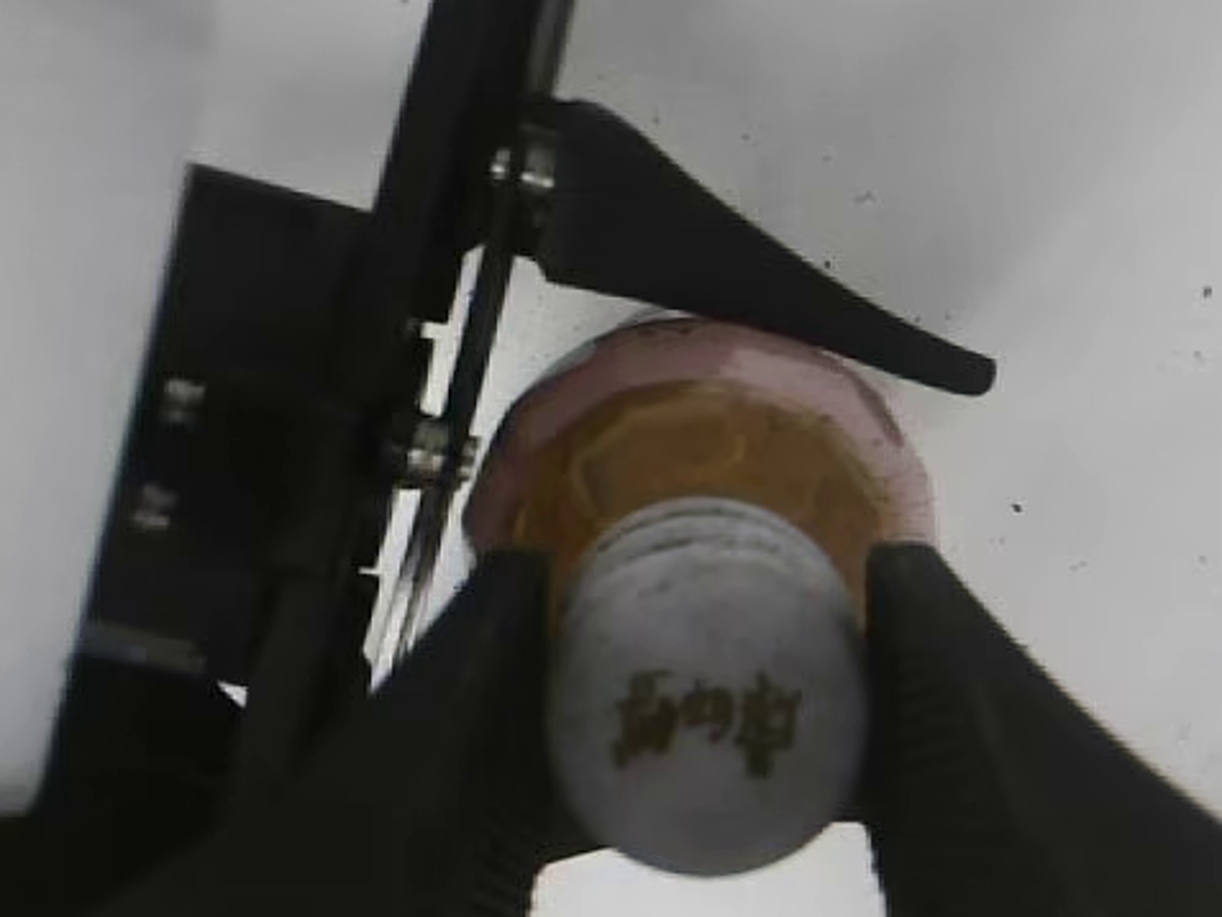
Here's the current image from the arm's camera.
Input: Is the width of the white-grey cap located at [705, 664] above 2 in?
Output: No.
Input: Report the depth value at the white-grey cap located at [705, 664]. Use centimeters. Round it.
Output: 11
